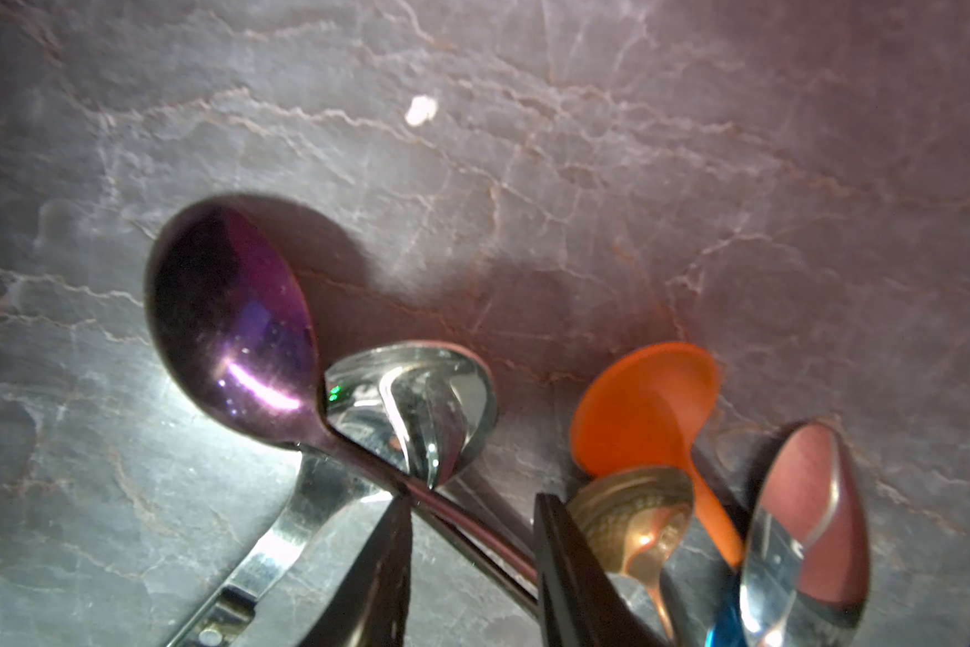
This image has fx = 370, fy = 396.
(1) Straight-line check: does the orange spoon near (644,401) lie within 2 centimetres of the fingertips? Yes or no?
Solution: No
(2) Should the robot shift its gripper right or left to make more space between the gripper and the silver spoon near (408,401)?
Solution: right
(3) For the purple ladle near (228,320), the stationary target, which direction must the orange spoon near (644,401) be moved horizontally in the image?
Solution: left
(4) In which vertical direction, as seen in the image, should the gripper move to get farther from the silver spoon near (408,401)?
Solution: down
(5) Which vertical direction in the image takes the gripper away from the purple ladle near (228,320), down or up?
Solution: down
